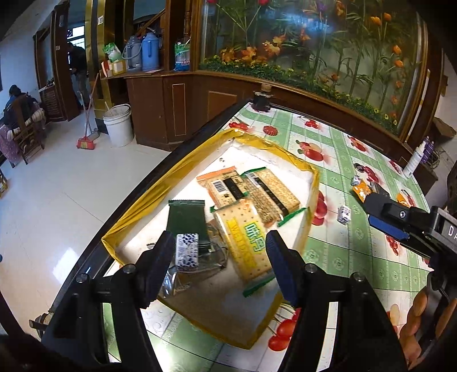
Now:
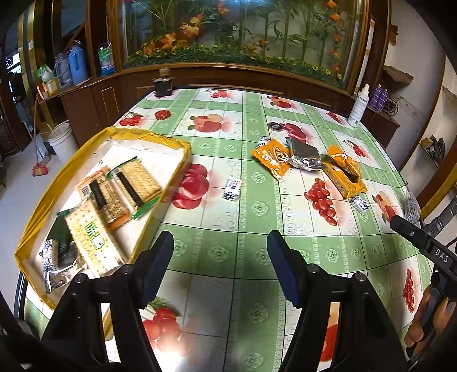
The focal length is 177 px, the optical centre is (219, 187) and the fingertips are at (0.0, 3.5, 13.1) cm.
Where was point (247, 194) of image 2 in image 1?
[351, 221]
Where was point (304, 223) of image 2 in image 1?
[382, 250]
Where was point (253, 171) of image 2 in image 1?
[352, 203]
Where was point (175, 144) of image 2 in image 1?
[303, 166]
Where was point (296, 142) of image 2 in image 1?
[378, 186]
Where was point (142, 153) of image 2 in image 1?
[266, 164]
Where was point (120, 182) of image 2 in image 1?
[261, 188]
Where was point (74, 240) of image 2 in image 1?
[224, 238]
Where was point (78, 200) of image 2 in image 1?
[203, 193]
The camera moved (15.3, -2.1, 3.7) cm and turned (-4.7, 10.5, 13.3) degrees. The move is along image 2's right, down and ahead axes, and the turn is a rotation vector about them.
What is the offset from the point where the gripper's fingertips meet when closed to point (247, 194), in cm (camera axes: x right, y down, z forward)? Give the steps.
Same point in image 1: (351, 221)
Lens distortion: too large to triangulate
Depth ≈ 25.1 cm
Right of the camera = (x - centre x) · depth / focal length = (247 - 219) · 25.1 / 177 = 4.0 cm
Down from the camera = (y - centre y) · depth / focal length = (194 - 187) · 25.1 / 177 = 1.0 cm
From the fingertips = (right, down, depth) - fingertips = (4.0, 1.0, 25.1) - (0.0, 3.5, 13.1) = (4.0, -2.5, 12.0) cm
Would closing now pinch that exact spot? no
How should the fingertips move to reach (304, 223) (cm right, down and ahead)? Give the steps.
Same point in image 1: (382, 250)
Lens distortion: too large to triangulate
Depth ≈ 22.2 cm
Right of the camera ≈ 11.8 cm
Down from the camera ≈ 5.0 cm
From the fingertips = (right, down, depth) - fingertips = (11.8, 5.0, 22.2) - (0.0, 3.5, 13.1) = (11.8, 1.5, 9.1) cm
Would closing now pinch that exact spot? no
